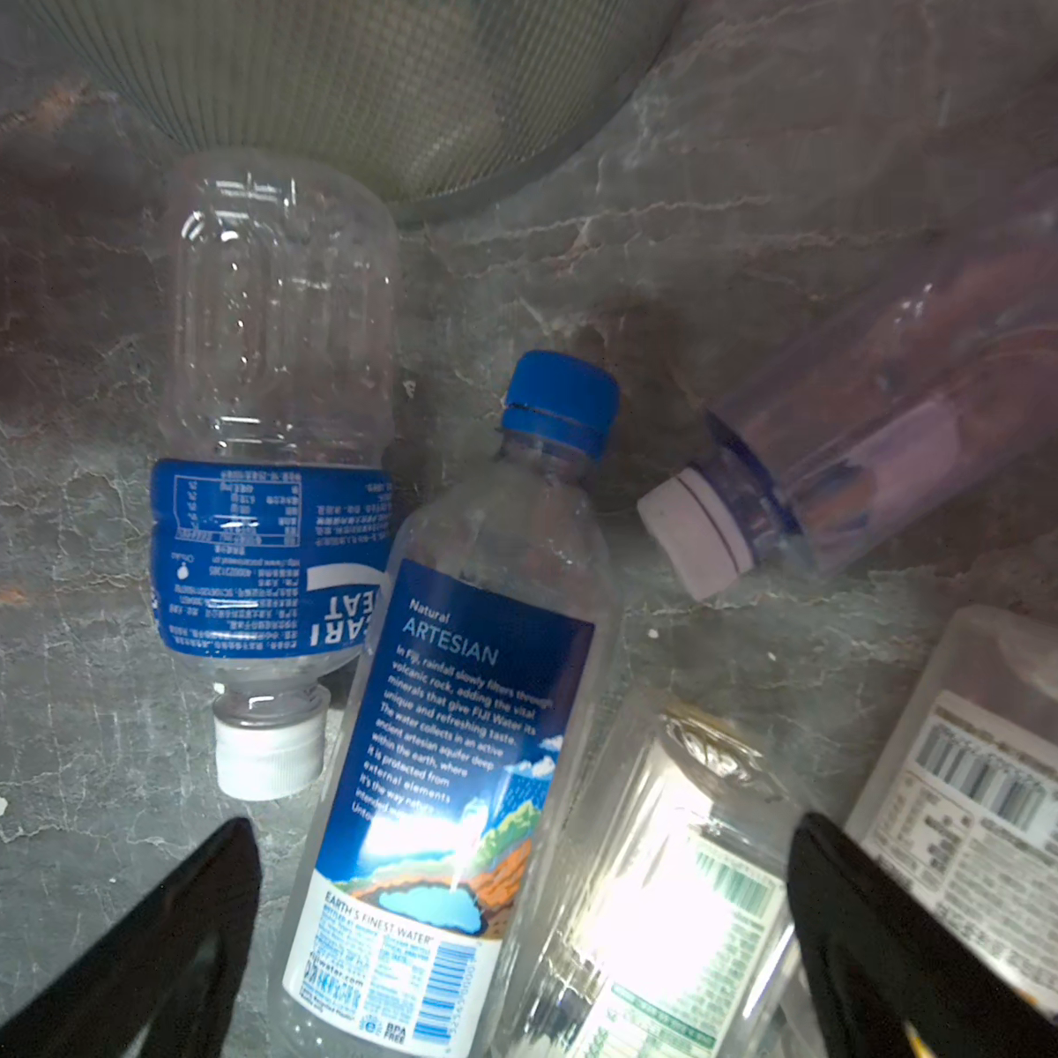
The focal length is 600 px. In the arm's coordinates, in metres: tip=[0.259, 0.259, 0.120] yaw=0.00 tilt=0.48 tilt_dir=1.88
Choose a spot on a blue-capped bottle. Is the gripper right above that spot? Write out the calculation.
Blue-capped bottle: at (458, 733)
Spot straight below the gripper: (539, 743)
Offset right in the image ≈ -0.018 m
Offset up in the image ≈ 0.002 m
Image right, in the arm's axes = (cos(yaw), sin(yaw)) = (cos(0.00), sin(0.00)) = (1.000, 0.000)
Image up, in the arm's axes = (-sin(yaw), cos(yaw)) = (0.000, 1.000)
Move = offset right * image right + offset up * image up = -0.018 * (1.000, 0.000) + 0.002 * (0.000, 1.000) = (-0.018, 0.002) m
New position = tip + move = (0.259, 0.259) + (-0.018, 0.002) = (0.241, 0.261) m
Length of the move = sqrt((-0.018)^2 + 0.002^2) = 0.018 m
Lined up (within 0.02 m)? 0.018 < 0.02, so yes
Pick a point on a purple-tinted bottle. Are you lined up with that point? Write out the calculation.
Purple-tinted bottle: at (964, 368)
Spot straight below the gripper: (539, 743)
Offset right in the image ≈ 0.098 m
Offset up in the image ≈ 0.082 m
Image right, in the arm's axes = (cos(yaw), sin(yaw)) = (cos(0.00), sin(0.00)) = (1.000, 0.000)
Image up, in the arm's axes = (-sin(yaw), cos(yaw)) = (0.000, 1.000)
Move = offset right * image right + offset up * image up = 0.098 * (1.000, 0.000) + 0.082 * (0.000, 1.000) = (0.098, 0.082) m
New position = tip + move = (0.259, 0.259) + (0.098, 0.082) = (0.357, 0.341) m
Length of the move = sqrt(0.098^2 + 0.082^2) = 0.128 m
Lined up (within 0.02 m)? 0.128 >= 0.02, so no
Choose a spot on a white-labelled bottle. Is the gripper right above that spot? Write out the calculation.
White-labelled bottle: at (1026, 804)
Spot straight below the gripper: (539, 743)
Offset right in the image ≈ 0.111 m
Offset up in the image ≈ -0.013 m
Image right, in the arm's axes = (cos(yaw), sin(yaw)) = (cos(0.00), sin(0.00)) = (1.000, 0.000)
Image up, in the arm's axes = (-sin(yaw), cos(yaw)) = (0.000, 1.000)
Move = offset right * image right + offset up * image up = 0.111 * (1.000, 0.000) + (-0.013) * (0.000, 1.000) = (0.111, -0.013) m
New position = tip + move = (0.259, 0.259) + (0.111, -0.013) = (0.370, 0.246) m
Length of the move = sqrt(0.111^2 + (-0.013)^2) = 0.112 m
Lined up (within 0.02 m)? 0.112 >= 0.02, so no
